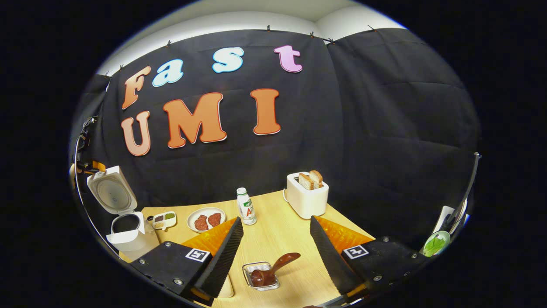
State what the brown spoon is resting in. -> The brown spoon is resting in a small square dish.
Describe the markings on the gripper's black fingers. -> Each finger has a square black-and-white marker on it.
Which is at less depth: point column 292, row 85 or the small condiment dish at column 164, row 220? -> small condiment dish at column 164, row 220
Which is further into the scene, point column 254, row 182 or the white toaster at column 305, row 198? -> point column 254, row 182
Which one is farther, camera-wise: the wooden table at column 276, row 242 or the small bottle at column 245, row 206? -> small bottle
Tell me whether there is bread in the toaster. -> Yes, there is.
